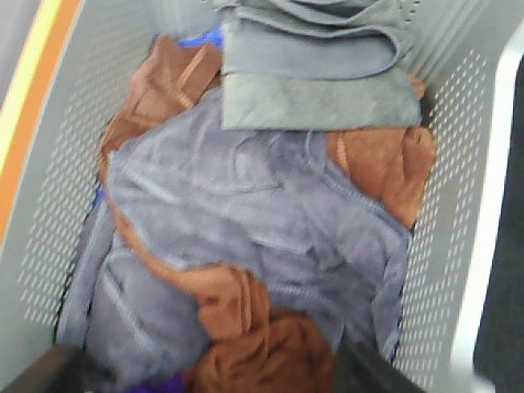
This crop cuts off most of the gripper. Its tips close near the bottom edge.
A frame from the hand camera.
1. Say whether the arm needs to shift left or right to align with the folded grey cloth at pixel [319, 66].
right
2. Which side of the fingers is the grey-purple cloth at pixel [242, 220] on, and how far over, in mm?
right: 32 mm
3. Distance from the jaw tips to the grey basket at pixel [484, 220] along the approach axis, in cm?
17.5 cm
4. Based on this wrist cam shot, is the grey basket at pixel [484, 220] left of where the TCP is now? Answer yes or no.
no
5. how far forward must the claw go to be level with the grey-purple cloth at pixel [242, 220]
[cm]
29.6 cm
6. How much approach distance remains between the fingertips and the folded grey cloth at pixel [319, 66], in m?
0.356 m
